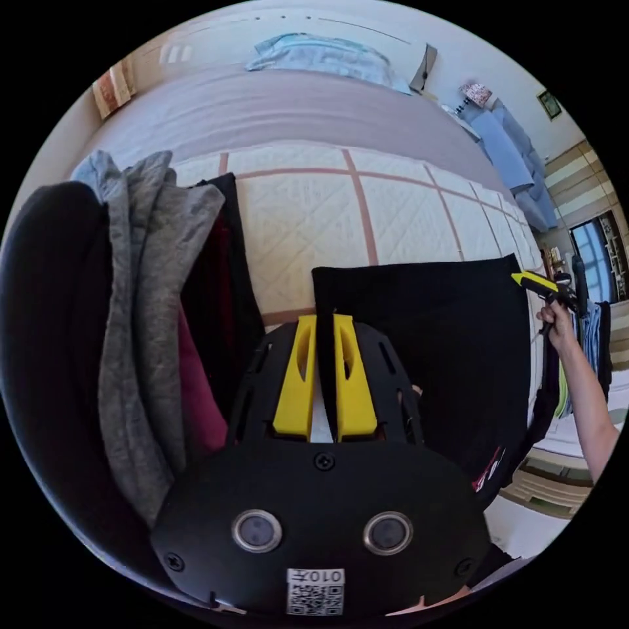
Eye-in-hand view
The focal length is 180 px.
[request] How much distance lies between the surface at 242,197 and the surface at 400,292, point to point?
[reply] Straight line: 0.208 meters.
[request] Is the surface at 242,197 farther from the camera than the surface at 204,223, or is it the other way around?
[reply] I think the surface at 242,197.
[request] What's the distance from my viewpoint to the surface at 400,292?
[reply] Its depth is about 0.193 meters.
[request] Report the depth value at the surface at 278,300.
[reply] The camera is 0.164 meters from the surface at 278,300.
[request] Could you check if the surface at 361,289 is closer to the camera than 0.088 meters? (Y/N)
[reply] N
